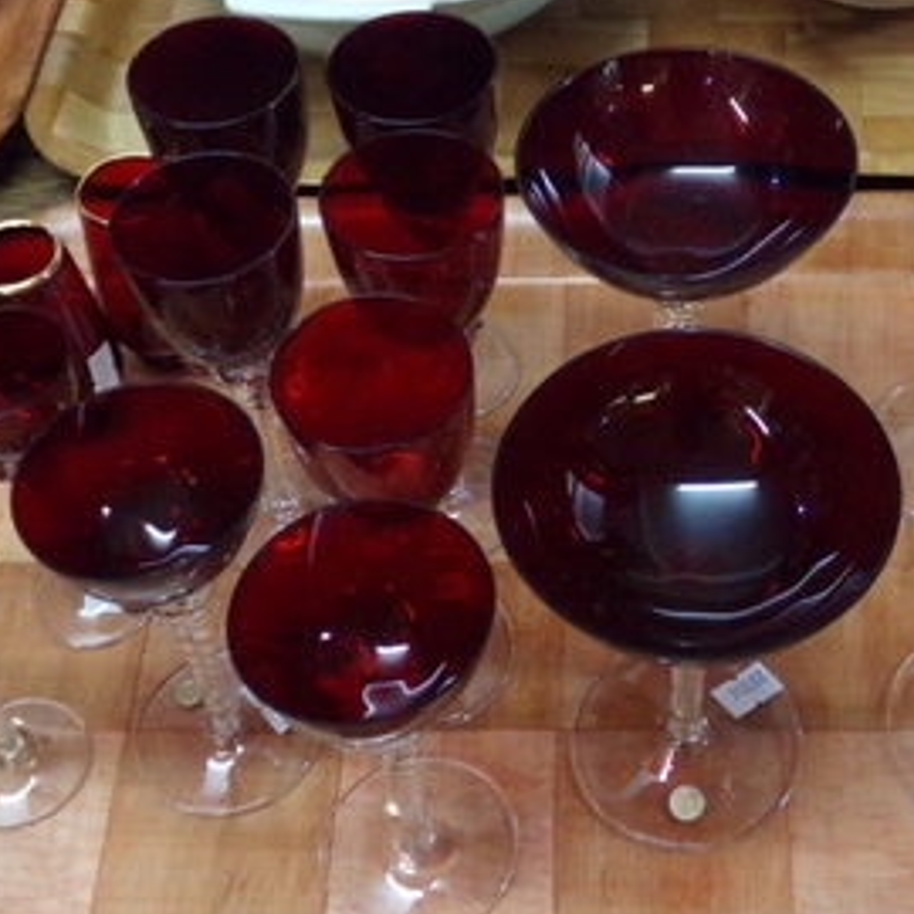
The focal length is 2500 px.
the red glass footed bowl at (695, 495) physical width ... 0.095 meters.
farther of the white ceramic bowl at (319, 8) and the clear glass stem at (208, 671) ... The white ceramic bowl.
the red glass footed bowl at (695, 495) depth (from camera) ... 0.722 meters.
